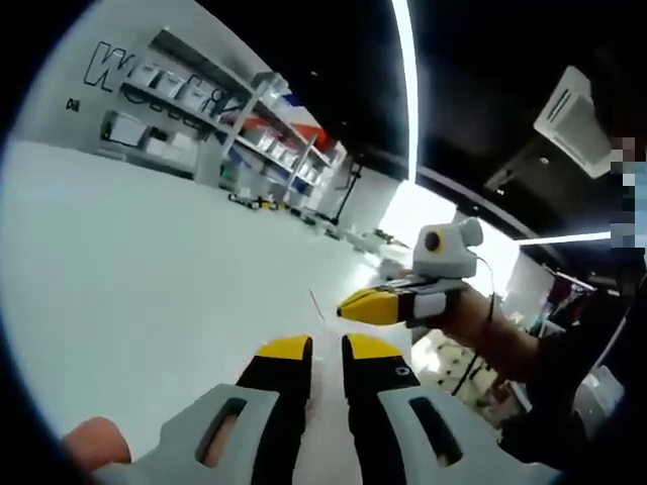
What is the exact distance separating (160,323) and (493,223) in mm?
6225

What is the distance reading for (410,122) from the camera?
2.488 meters

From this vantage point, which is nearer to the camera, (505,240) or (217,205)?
(217,205)

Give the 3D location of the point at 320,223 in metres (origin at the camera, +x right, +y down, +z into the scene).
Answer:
(-0.043, -0.136, 1.426)

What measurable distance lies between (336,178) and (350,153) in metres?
0.812

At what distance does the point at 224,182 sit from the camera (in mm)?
2233

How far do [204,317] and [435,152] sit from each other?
177.47 inches

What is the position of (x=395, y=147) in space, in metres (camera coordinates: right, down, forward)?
(1.480, -2.101, 4.118)

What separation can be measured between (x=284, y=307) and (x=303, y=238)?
2.240 ft

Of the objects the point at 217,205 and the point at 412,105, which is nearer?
the point at 217,205

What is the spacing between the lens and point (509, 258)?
13.529ft

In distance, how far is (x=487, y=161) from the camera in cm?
276.9

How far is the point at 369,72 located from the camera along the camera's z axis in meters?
2.193

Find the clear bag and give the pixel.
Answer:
(316, 304)

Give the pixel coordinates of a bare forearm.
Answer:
(496,338)

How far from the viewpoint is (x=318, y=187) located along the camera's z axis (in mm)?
4390

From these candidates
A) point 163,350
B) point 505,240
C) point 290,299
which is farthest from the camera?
point 505,240

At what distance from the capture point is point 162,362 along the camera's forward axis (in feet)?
0.396

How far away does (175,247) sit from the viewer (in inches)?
12.42

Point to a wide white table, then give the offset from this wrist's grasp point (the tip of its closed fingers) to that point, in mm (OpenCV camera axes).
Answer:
[152,253], offset (-272, -36, 127)
